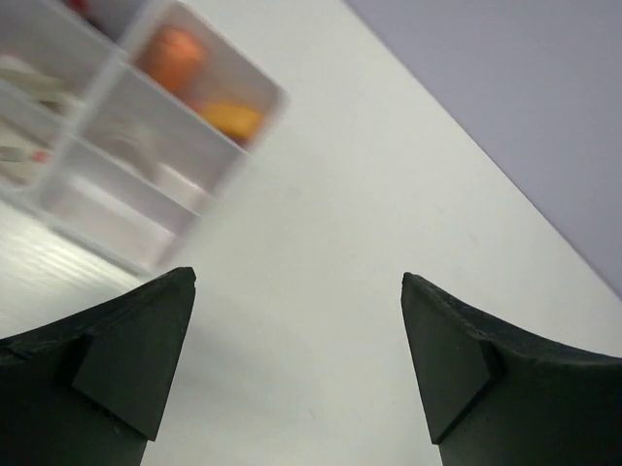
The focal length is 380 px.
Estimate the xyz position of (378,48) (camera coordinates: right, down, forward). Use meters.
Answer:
(0.090, -0.251, 0.505)

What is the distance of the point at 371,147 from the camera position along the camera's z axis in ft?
1.570

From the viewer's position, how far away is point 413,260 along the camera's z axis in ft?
1.611

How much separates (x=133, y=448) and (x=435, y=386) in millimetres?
84

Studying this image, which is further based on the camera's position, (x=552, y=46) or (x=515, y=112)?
(x=515, y=112)

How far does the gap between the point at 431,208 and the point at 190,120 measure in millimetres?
364

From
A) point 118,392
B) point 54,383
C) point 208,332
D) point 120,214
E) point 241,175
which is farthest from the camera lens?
point 241,175

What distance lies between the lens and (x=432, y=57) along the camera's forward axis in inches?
19.48

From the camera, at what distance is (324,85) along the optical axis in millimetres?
451

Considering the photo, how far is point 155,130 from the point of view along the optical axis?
28.6 cm

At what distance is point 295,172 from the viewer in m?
0.417

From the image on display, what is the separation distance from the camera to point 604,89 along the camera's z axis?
43.3cm

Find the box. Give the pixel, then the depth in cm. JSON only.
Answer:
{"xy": [263, 107], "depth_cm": 28.1}

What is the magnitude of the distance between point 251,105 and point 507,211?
48.8cm

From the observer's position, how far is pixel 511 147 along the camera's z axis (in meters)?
0.560

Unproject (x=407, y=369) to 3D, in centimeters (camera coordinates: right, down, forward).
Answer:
(11.8, 16.2, 46.3)

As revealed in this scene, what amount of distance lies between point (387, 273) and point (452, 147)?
0.230 m

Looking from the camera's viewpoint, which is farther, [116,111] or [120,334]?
[116,111]
